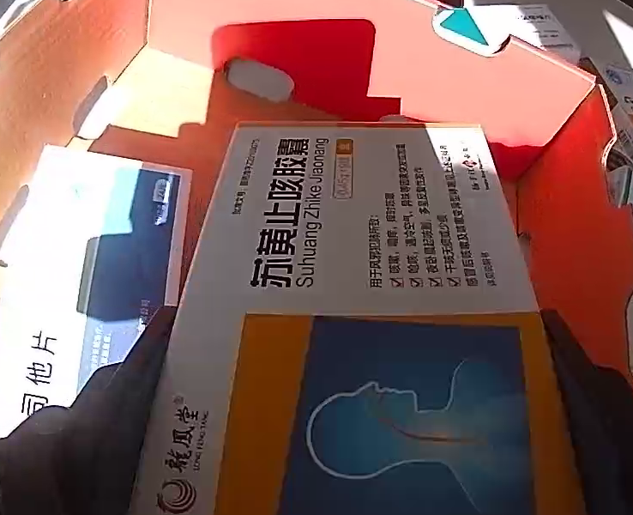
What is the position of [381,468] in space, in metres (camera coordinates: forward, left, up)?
(0.085, -0.010, -0.037)

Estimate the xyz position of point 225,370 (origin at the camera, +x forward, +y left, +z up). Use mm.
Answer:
(101, 18, -22)

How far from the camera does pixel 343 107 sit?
28.8 centimetres

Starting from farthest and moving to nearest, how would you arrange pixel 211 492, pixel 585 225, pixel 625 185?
1. pixel 625 185
2. pixel 585 225
3. pixel 211 492

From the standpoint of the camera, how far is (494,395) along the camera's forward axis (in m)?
0.093

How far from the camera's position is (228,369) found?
102 mm

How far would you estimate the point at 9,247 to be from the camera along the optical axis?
0.674 feet

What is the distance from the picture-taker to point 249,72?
280 millimetres

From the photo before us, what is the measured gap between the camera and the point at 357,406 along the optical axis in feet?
0.309

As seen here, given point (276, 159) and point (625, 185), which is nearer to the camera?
point (276, 159)

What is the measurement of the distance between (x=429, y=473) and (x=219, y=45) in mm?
250

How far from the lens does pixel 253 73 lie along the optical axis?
0.279 m

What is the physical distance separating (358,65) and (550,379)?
0.695 ft

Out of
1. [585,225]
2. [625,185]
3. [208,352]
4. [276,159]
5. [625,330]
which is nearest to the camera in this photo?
[208,352]

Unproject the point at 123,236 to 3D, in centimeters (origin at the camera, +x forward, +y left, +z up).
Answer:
(19.8, 7.6, 0.6)

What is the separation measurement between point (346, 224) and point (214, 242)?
33mm

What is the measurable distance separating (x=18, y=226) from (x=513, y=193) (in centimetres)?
27.1

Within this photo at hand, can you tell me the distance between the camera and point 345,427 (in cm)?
9.1

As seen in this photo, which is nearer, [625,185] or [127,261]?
[127,261]

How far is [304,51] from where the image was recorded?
0.860 ft

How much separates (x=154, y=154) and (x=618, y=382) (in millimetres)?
229

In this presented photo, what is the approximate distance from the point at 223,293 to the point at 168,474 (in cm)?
4.3
